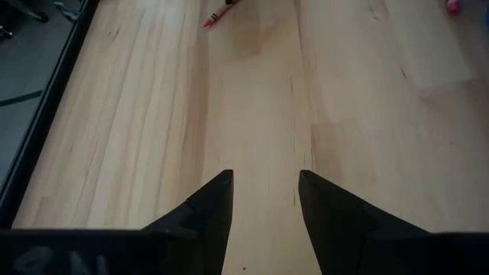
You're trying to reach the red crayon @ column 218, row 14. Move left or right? Left.
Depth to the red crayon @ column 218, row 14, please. Approximately 34.7 centimeters.
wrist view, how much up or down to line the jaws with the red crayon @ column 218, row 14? Up by 10.2 centimeters.
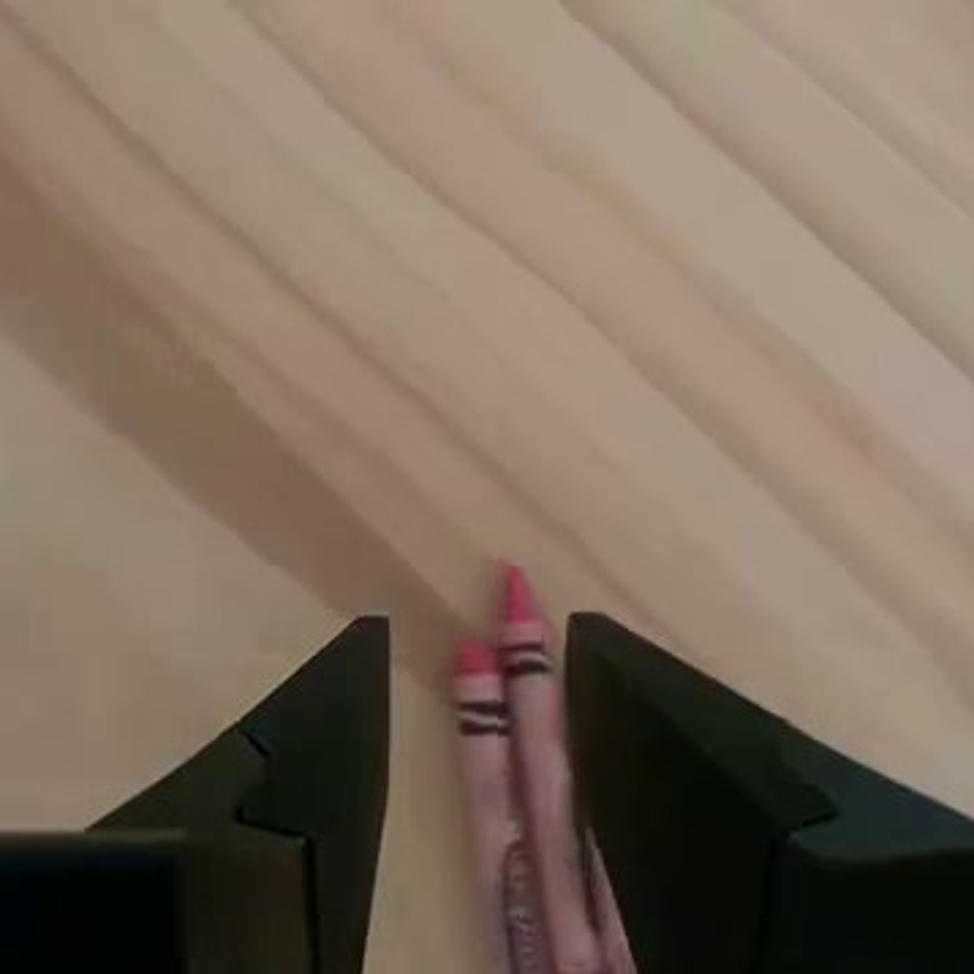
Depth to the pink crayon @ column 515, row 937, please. Approximately 16.3 centimeters.
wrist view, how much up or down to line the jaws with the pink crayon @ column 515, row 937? Down by 7.8 centimeters.
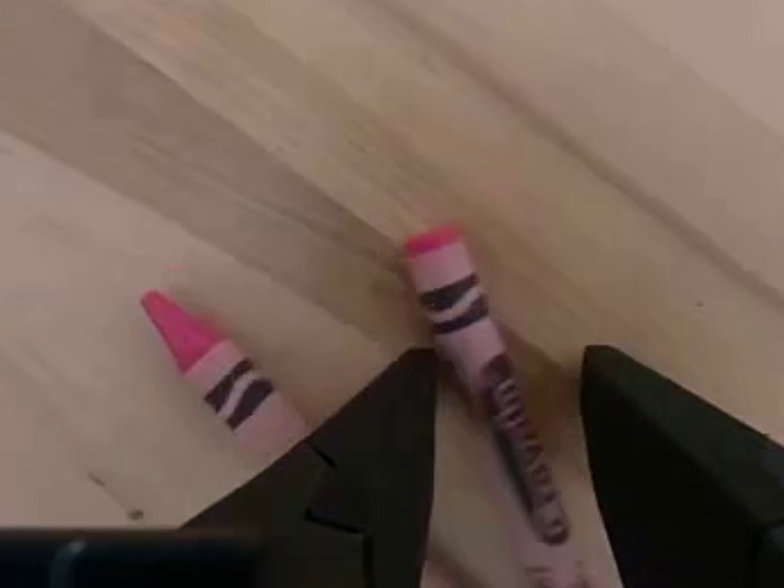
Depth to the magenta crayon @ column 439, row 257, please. Approximately 10.6 centimeters.
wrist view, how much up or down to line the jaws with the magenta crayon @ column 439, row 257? Up by 1.7 centimeters.
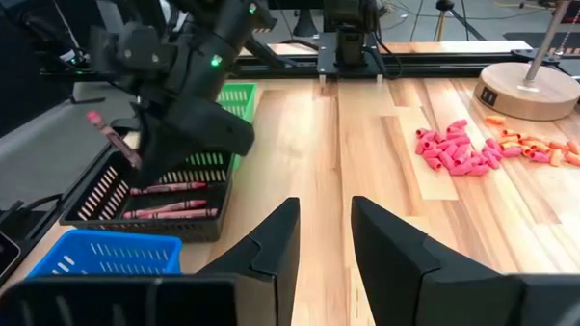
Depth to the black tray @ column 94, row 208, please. Approximately 32.8 centimeters.
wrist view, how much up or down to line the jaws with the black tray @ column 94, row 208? Down by 11.4 centimeters.
